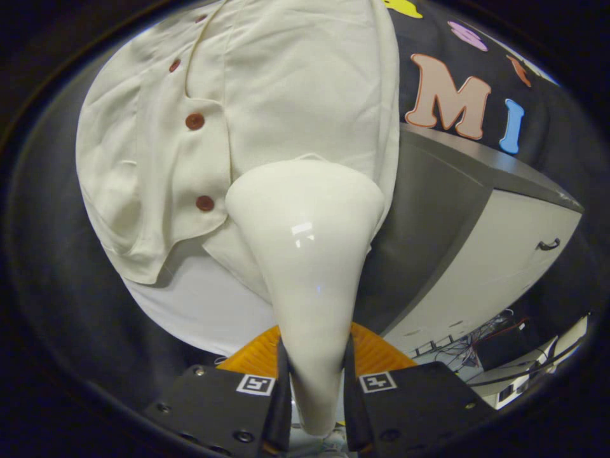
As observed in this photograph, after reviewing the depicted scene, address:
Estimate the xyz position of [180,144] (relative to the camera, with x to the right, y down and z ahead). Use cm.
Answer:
(-9.6, -7.3, 12.0)

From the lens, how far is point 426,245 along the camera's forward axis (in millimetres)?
147

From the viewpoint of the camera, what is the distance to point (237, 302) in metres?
0.218

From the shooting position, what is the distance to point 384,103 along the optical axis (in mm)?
133

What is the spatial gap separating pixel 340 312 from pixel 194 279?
17.7 centimetres

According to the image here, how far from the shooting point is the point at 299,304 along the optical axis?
0.104 meters

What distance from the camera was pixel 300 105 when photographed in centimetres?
11.1

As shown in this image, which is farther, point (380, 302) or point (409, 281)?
point (380, 302)

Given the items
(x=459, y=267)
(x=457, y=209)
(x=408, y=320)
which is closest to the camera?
(x=457, y=209)

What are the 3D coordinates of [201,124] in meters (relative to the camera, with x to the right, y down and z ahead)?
(-0.077, -0.086, 0.115)

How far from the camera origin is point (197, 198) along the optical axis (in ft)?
0.470

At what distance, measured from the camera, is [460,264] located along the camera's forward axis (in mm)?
140

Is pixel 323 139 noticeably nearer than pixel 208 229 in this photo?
Yes

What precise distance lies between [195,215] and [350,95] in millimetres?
158

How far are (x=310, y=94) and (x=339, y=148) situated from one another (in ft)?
0.165

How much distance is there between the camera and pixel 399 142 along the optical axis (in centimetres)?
17.3

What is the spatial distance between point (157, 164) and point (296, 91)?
0.123m
